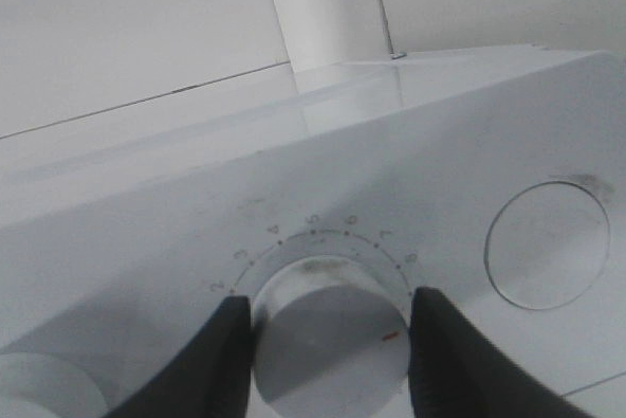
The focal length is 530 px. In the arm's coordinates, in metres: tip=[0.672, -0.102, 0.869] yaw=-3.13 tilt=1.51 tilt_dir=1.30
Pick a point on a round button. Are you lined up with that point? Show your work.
Round button: at (547, 251)
Spot straight below the gripper: (323, 335)
Error right in the image ≈ -0.003 m
Error up in the image ≈ -0.021 m, after correcting for the viewing angle (in raw pixels, the point is above the landing spot)
Image right, in the arm's axes = (cos(yaw), sin(yaw)) = (cos(-3.13), sin(-3.13)) = (-1.000, -0.012)
Image up, in the arm's axes = (-sin(yaw), cos(yaw)) = (0.012, -1.000)
Move = error right * image right + error up * image up = -0.003 * (-1.000, -0.012) + (-0.021) * (0.012, -1.000) = (0.003, 0.021) m
Target = tip + move = (0.672, -0.102) + (0.003, 0.021) = (0.675, -0.081) m
Length of the move = sqrt(0.003^2 + 0.021^2) = 0.021 m
Lined up (within 0.02 m)? 0.021 >= 0.02, so no
